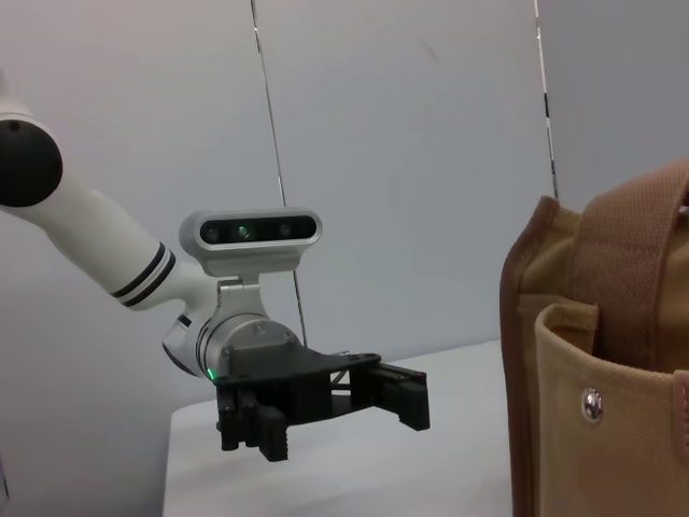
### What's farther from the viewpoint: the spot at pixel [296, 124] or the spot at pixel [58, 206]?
The spot at pixel [296, 124]

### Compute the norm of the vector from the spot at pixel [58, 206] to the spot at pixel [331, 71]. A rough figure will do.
Roughly 51 cm

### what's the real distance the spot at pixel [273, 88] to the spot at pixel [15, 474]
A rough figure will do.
Roughly 59 cm

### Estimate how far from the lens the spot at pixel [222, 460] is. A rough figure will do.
Roughly 65 cm

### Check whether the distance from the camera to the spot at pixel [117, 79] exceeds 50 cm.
Yes

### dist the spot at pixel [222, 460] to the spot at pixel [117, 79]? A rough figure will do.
Roughly 49 cm

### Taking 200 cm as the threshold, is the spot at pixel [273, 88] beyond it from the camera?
No

